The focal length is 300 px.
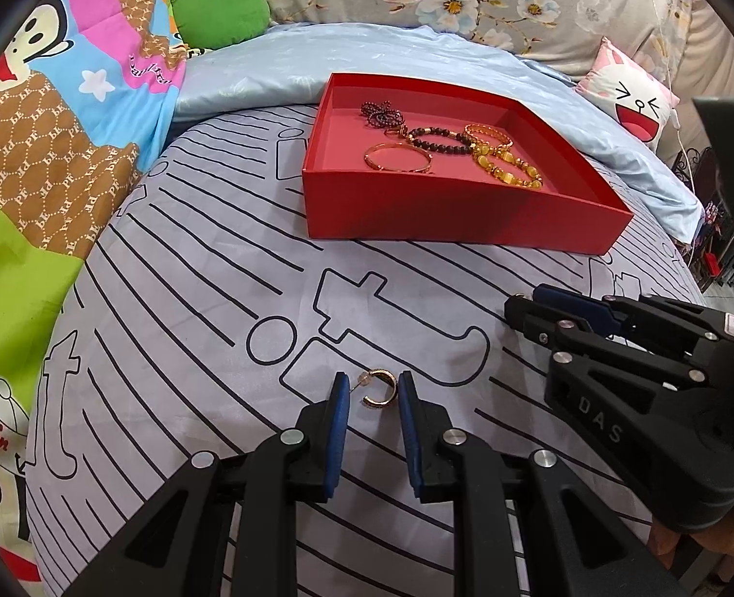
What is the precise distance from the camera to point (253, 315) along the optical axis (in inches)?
5.76

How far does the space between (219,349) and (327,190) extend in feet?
0.32

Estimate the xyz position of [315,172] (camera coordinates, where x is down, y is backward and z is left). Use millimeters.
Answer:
(-62, -137, 26)

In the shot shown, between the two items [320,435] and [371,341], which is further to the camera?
[371,341]

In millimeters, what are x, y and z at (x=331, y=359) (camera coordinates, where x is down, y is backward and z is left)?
(29, -137, 17)

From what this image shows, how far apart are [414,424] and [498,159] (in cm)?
28.6

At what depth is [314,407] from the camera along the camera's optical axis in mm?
91

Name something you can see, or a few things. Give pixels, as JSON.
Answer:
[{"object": "gold hoop earring", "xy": [381, 388]}]

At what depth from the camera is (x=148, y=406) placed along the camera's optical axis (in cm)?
11.2

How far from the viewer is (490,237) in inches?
7.11

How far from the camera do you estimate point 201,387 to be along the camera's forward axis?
0.12 m

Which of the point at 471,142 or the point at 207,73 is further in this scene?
the point at 207,73

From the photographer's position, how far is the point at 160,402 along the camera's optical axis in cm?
11.4

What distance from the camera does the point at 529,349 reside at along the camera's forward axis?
0.15 metres

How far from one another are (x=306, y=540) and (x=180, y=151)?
0.34 meters

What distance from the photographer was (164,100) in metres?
0.26

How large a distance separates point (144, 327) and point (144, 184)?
6.70 inches

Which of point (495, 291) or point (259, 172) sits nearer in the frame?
point (495, 291)
